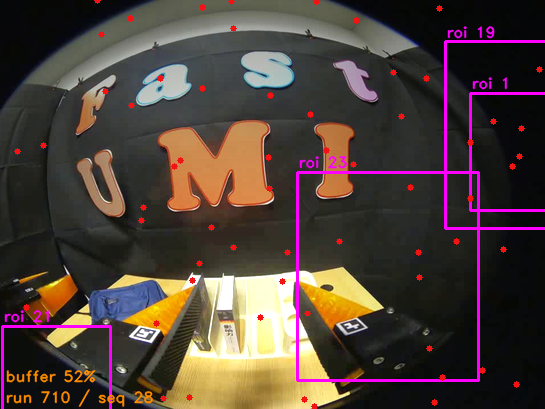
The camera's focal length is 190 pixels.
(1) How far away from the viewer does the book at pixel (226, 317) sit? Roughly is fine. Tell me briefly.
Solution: Estimated at 10 inches.
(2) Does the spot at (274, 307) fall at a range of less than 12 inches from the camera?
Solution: no
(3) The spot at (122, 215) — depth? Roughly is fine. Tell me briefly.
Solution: Estimated at 20 inches.
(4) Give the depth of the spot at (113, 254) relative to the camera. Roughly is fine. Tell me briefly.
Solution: Depth: 21 inches.
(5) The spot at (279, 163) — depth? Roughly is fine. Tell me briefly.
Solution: Looks like 22 inches.
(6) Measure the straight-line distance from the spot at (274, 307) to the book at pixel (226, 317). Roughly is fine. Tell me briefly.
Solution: Estimated: 10 inches.
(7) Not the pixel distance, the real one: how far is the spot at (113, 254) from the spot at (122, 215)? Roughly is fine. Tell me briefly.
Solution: Just about 9 inches.
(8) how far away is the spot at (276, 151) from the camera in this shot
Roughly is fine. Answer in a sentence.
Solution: I'd estimate 22 inches.
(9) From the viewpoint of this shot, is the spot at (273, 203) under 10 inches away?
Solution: no
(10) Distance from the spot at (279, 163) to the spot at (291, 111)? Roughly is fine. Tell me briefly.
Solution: ~8 inches
